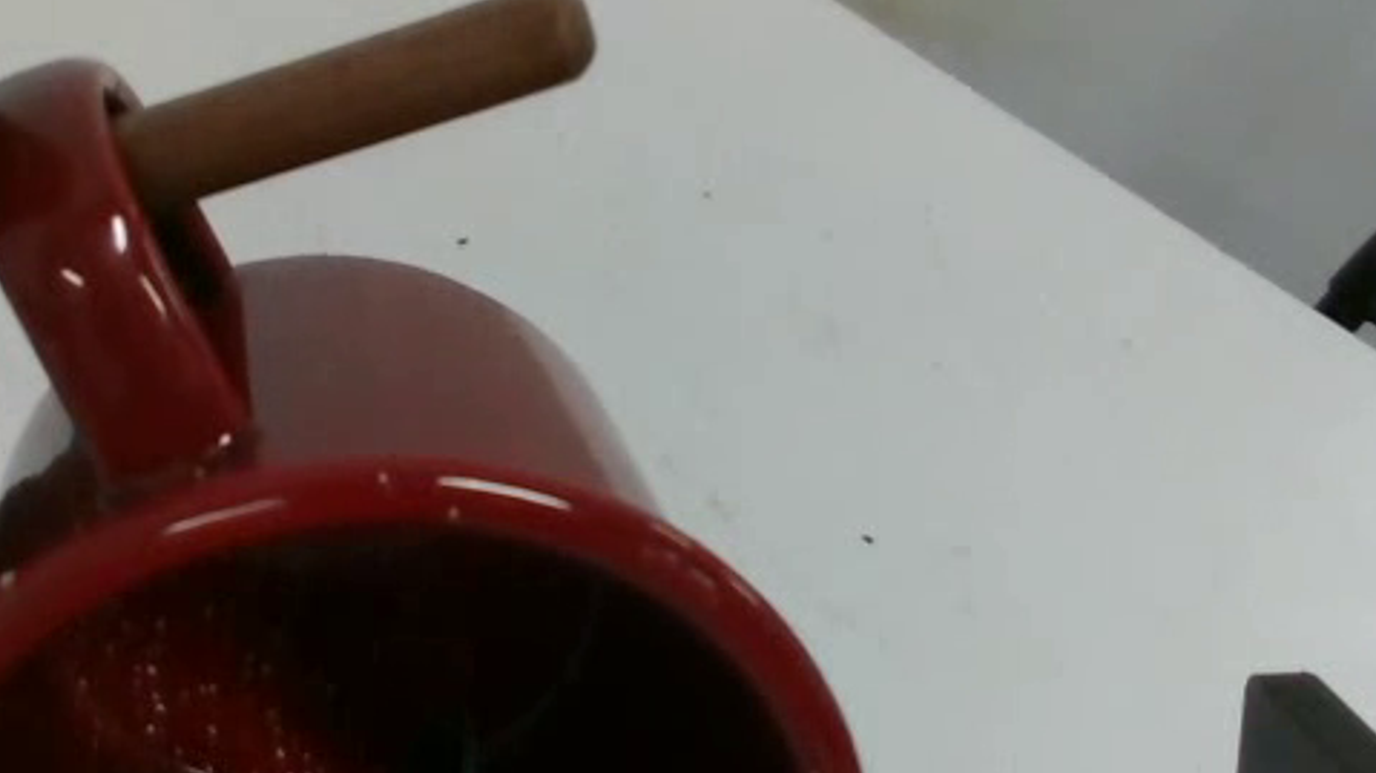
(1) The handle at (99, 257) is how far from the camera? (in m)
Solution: approx. 0.156 m
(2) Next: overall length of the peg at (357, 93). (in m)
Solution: approx. 0.045 m
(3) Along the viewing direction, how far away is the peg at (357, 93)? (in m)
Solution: approx. 0.154 m
